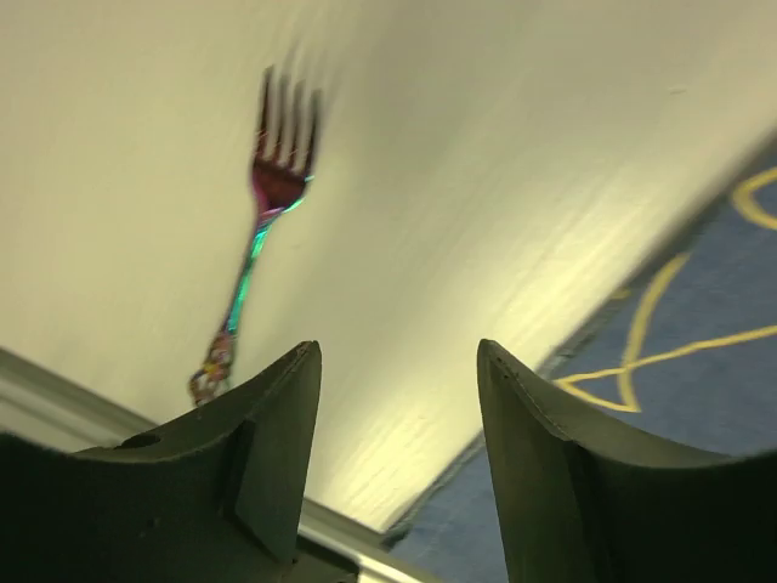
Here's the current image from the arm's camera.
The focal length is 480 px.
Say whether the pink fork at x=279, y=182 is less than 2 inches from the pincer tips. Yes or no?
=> No.
